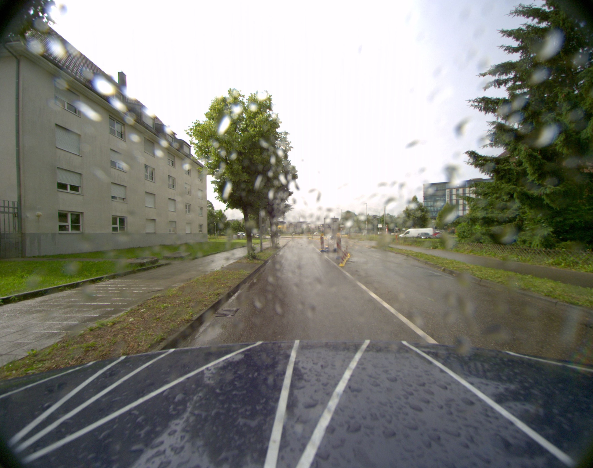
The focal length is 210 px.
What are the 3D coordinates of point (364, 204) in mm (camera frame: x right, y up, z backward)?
(12941, 6185, -40134)

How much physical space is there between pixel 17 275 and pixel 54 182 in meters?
8.96

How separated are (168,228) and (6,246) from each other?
502 inches

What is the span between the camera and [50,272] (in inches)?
310

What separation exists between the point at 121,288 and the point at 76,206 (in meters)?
13.1

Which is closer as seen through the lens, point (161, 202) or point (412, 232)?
point (161, 202)

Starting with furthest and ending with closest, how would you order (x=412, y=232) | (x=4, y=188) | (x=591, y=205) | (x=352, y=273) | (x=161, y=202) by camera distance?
(x=412, y=232) → (x=161, y=202) → (x=4, y=188) → (x=591, y=205) → (x=352, y=273)

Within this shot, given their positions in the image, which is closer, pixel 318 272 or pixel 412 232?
pixel 318 272

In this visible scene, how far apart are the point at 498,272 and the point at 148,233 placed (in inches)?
1040

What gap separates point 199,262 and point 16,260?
9898mm

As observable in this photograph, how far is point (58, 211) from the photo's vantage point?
42.9 ft

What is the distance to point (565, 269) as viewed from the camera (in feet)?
25.6

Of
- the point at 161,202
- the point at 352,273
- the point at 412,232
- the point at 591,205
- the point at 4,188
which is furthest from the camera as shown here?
the point at 412,232

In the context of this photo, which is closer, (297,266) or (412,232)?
(297,266)

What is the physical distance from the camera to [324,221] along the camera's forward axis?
17936 mm

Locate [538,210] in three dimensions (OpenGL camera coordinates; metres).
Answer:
(12.75, 1.37, -11.01)

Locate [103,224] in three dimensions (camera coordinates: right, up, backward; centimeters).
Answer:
(-1502, 95, -1608)

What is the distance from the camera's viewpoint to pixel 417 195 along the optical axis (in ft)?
252

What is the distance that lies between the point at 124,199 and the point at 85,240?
494 cm

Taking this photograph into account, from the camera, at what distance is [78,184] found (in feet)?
47.1

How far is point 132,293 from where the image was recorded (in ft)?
18.2

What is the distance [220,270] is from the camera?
8782 millimetres

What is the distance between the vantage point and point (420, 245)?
19.8 m
